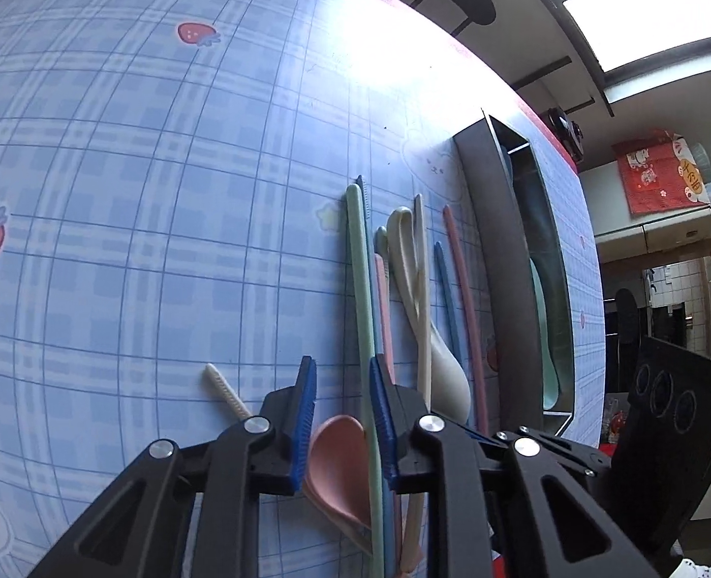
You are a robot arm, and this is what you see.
| farther object (pixel (559, 235) | pixel (326, 550)) | pixel (559, 235) |
| pixel (184, 390) depth value | 107 millimetres |
| pixel (157, 283) distance to camera | 107 millimetres |
